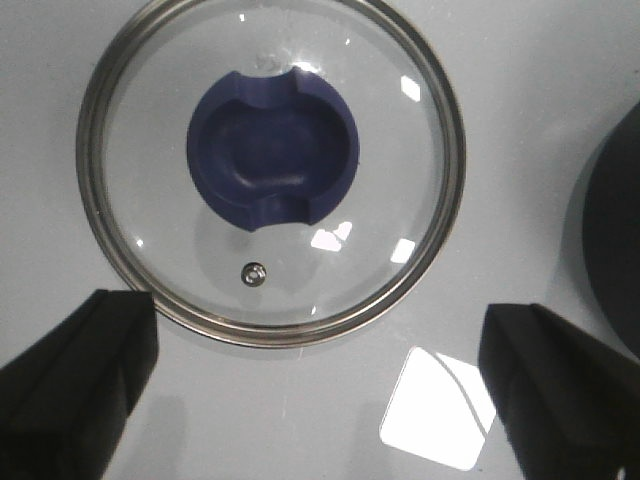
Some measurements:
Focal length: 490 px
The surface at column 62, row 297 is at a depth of 22.8 centimetres.
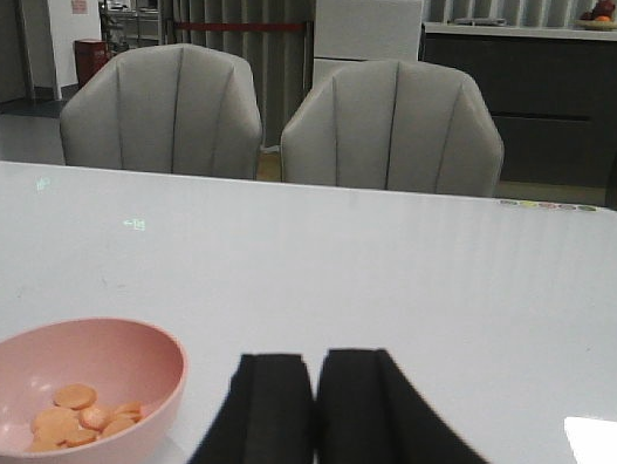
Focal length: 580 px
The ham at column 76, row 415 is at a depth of 37.4 centimetres.
